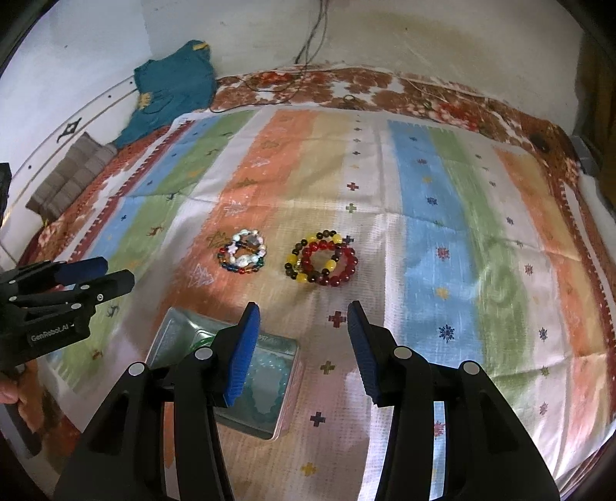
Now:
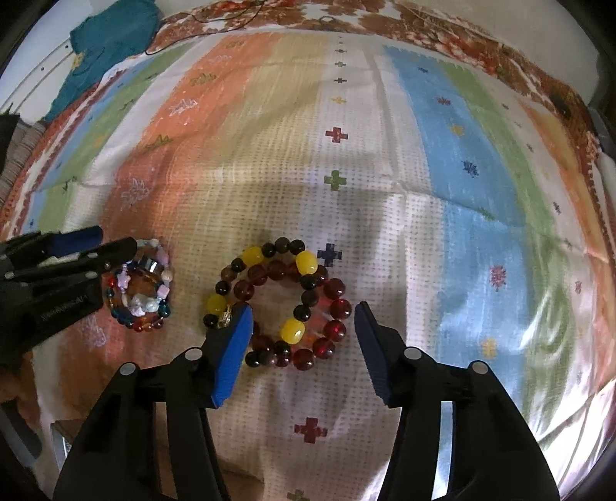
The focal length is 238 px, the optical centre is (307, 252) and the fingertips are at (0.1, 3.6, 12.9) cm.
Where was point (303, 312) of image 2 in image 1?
[335, 257]
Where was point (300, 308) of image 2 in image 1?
[334, 255]
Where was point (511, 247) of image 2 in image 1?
[455, 240]
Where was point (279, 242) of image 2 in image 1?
[324, 232]
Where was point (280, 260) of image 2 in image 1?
[325, 240]
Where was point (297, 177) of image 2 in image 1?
[332, 206]
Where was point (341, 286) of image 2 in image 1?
[353, 251]
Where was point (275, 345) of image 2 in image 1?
[321, 273]
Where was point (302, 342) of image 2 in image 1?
[335, 271]
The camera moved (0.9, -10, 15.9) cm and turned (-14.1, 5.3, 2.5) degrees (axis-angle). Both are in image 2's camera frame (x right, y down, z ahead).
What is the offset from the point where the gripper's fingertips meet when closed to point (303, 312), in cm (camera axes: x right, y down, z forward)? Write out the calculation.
Match in image 1: (335, 257)
Lens distortion: small
Without the rotation = (335, 257) rotated by (14.1, -5.3, -2.5) degrees = (312, 197)
Shift in y = 197 - 312 = -115 px
Pixels from centre = 197 - 252 = -55 px
Depth = (focal length × move down - pixels from centre × move ahead) / shift = (238 × (-10) - (-55) × 15.9) / (-115) = (-2380 - (-874.5)) / (-115) = -1505.5 / (-115) = 13.1 cm
Right of the camera = (x - centre x) × depth / focal length = (303 - 307) × 13.1 / 238 = -0.2 cm
Down from the camera = (y - centre y) × depth / focal length = (312 - 252) × 13.1 / 238 = 3.3 cm
From the fingertips = (right, down, depth) - fingertips = (-0.2, 3.3, 13.1) - (0.1, 3.6, 12.9) = (-0.3, -0.3, 0.2) cm
Between the fingers? yes
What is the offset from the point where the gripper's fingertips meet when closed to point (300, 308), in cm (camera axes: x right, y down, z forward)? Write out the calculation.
Match in image 1: (334, 255)
Lens distortion: small
Without the rotation = (334, 255) rotated by (14.1, -5.3, -2.5) degrees = (311, 195)
Shift in y = 195 - 308 = -113 px
Pixels from centre = 195 - 252 = -57 px
Depth = (focal length × move down - pixels from centre × move ahead) / shift = (238 × (-10) - (-57) × 15.9) / (-113) = (-2380 - (-906.3)) / (-113) = -1473.7 / (-113) = 13.0 cm
Right of the camera = (x - centre x) × depth / focal length = (300 - 307) × 13.0 / 238 = -0.4 cm
Down from the camera = (y - centre y) × depth / focal length = (308 - 252) × 13.0 / 238 = 3.1 cm
From the fingertips = (right, down, depth) - fingertips = (-0.4, 3.1, 13.0) - (0.1, 3.6, 12.9) = (-0.5, -0.5, 0.1) cm
Between the fingers? yes
